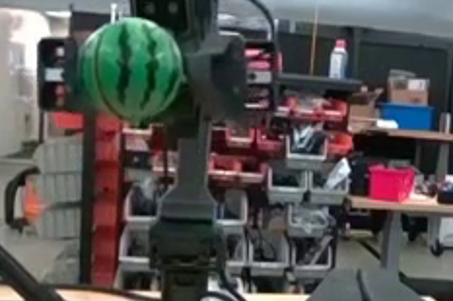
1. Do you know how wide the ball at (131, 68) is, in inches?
Probably around 2.4 in.
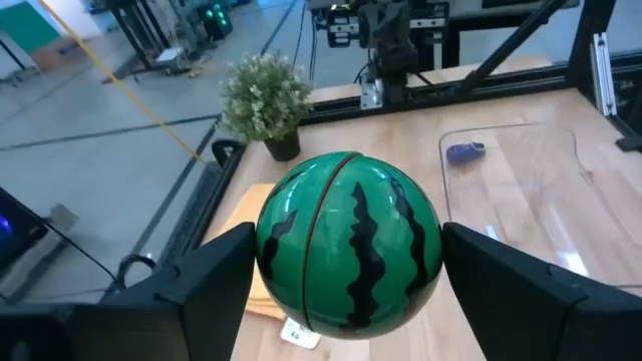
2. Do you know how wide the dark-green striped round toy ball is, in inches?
Probably around 2.2 in.
